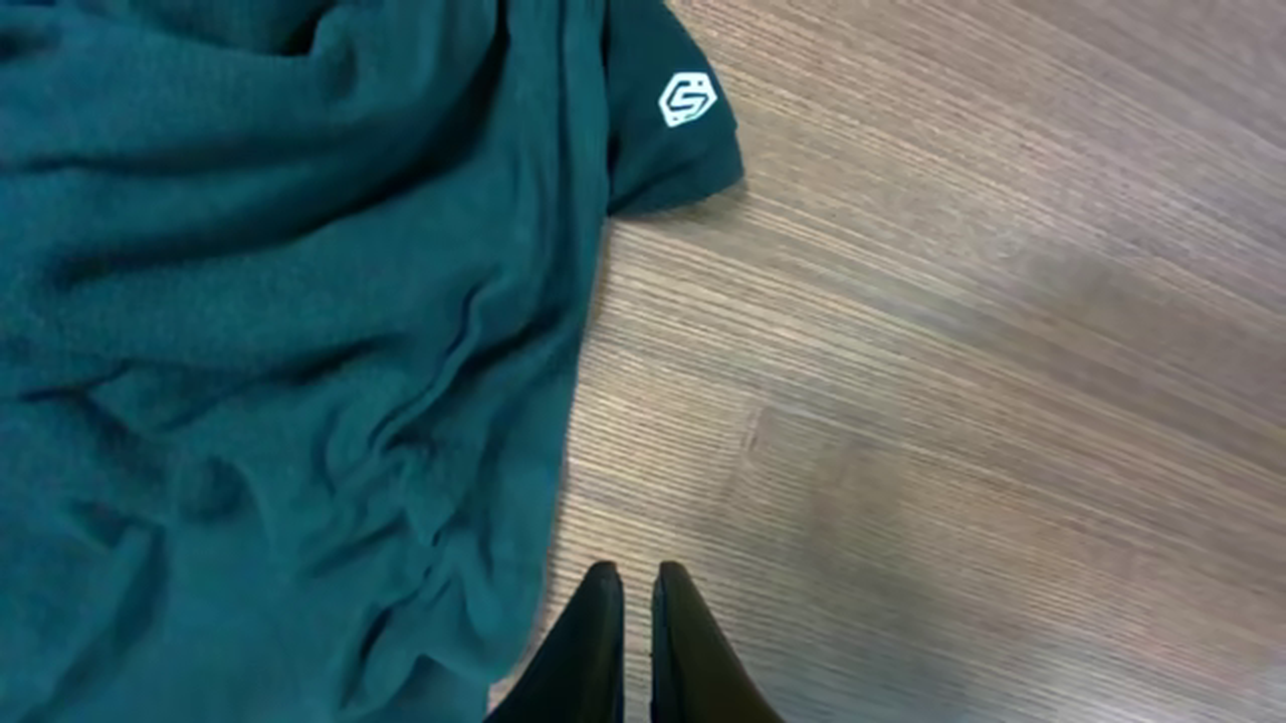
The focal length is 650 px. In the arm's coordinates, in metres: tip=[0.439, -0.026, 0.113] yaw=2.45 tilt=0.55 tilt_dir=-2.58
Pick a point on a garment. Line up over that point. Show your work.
Garment: pixel (314, 179)
Going straight down, the gripper lands at: (569, 487)
Offset right in the image ≈ -0.064 m
Offset up in the image ≈ 0.077 m
Image right, in the arm's axes = (cos(yaw), sin(yaw)) = (cos(2.45), sin(2.45)) = (-0.770, 0.638)
Image up, in the arm's axes = (-sin(yaw), cos(yaw)) = (-0.638, -0.770)
Move = offset right × image right + offset up × image up = -0.064 × (-0.770, 0.638) + 0.077 × (-0.638, -0.770) = (0.000, -0.100) m
Target = tip + move = (0.439, -0.026) + (0.000, -0.100) = (0.439, -0.126) m
Length of the move = √(0.000² + (-0.100)²) = 0.100 m
Lined up already (within 0.02 m)? 0.100 ≥ 0.02, so no
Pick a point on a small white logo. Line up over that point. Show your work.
Small white logo: pixel (690, 97)
Going straight down, the gripper lands at: (569, 487)
Offset right in the image ≈ 0.034 m
Offset up in the image ≈ 0.127 m
Image right, in the arm's axes = (cos(yaw), sin(yaw)) = (cos(2.45), sin(2.45)) = (-0.770, 0.638)
Image up, in the arm's axes = (-sin(yaw), cos(yaw)) = (-0.638, -0.770)
Move = offset right × image right + offset up × image up = 0.034 × (-0.770, 0.638) + 0.127 × (-0.638, -0.770) = (-0.107, -0.076) m
Target = tip + move = (0.439, -0.026) + (-0.107, -0.076) = (0.332, -0.102) m
Length of the move = √((-0.107)² + (-0.076)²) = 0.131 m
Lined up already (within 0.02 m)? 0.131 ≥ 0.02, so no
